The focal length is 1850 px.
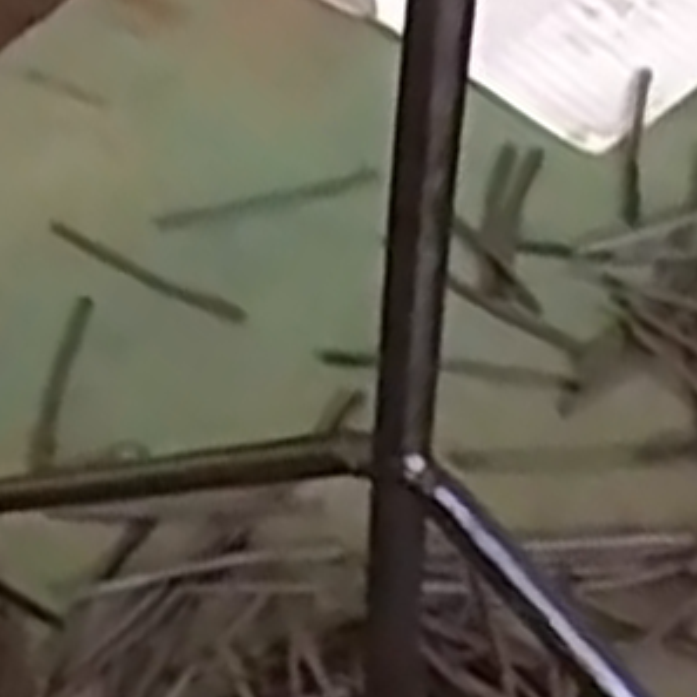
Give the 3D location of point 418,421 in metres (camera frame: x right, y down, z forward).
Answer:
(0.012, 0.012, 0.313)

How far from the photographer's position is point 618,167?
31.42 inches

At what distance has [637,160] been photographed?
797mm

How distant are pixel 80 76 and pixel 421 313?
1.887 feet

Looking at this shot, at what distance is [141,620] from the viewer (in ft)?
1.982

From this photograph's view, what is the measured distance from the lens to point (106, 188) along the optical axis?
77.2 cm

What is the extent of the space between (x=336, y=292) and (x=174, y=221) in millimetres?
78

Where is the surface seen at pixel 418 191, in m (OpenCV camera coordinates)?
(0.010, -0.024, 0.282)

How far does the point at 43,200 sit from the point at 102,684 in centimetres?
25.1

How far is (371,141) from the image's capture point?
0.809m

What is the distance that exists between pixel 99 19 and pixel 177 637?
0.375 m

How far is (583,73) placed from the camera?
0.832 meters

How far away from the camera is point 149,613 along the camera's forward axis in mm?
608

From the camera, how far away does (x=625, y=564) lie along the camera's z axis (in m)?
0.619

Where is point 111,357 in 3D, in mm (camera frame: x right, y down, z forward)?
(-92, 4, 711)

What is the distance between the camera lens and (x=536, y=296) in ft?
2.412
